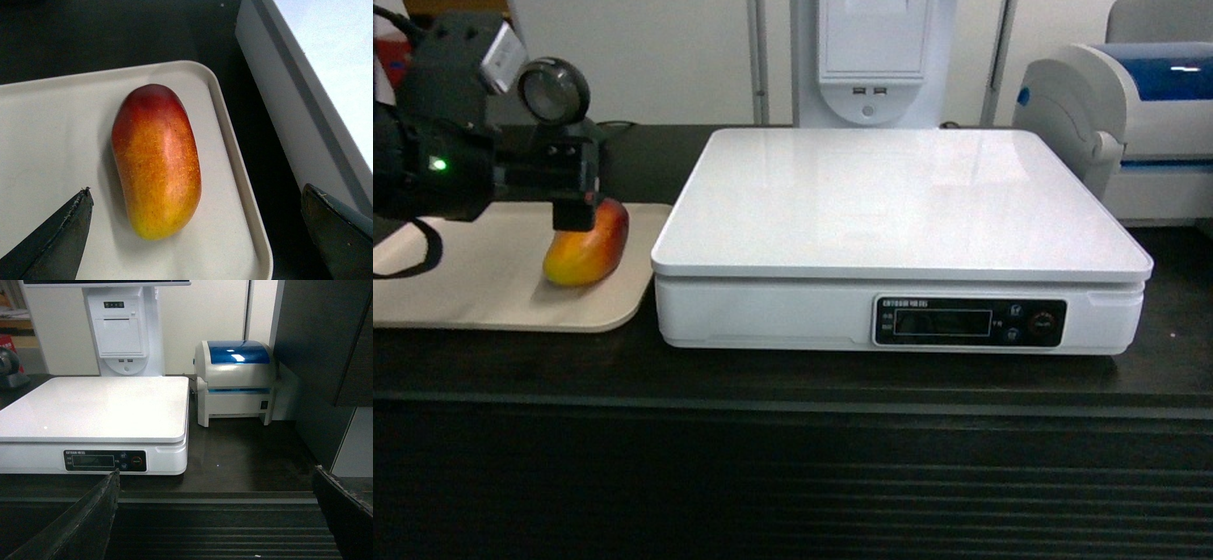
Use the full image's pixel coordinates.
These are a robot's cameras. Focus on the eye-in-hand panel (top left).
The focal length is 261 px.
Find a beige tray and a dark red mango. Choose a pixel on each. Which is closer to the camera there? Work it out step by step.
Beige tray: at (38, 144), depth ≈ 23.3 cm
Dark red mango: at (157, 160), depth ≈ 16.5 cm
Depths: 16.5 < 23.3
Answer: dark red mango
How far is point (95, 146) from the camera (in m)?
0.23
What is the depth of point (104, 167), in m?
0.22
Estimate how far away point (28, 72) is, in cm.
27.8
